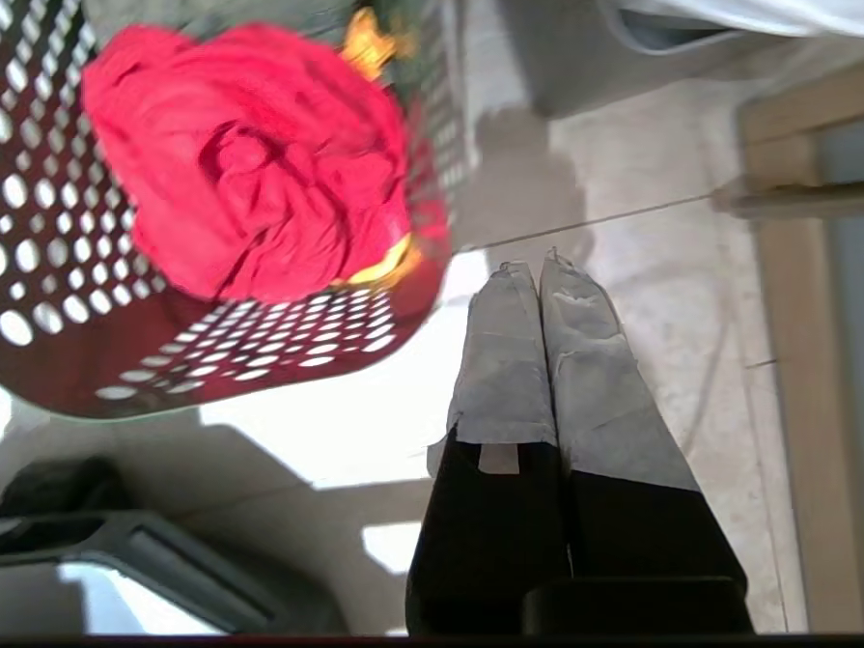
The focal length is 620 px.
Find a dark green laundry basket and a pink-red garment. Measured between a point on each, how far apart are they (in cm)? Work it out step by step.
Dark green laundry basket: at (90, 337), depth ~ 40.2 cm
Pink-red garment: at (253, 137), depth ~ 44.6 cm
Difference across the image ~ 16.8 cm
Depth difference = 44.6 - 40.2 = 4.4 cm
Total distance = sqrt(difference across the image**2 + depth difference**2) = sqrt(16.8**2 + 4.4**2) = 17.4 cm
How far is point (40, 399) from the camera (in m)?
0.327
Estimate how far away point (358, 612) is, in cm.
67.7
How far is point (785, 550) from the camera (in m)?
0.746
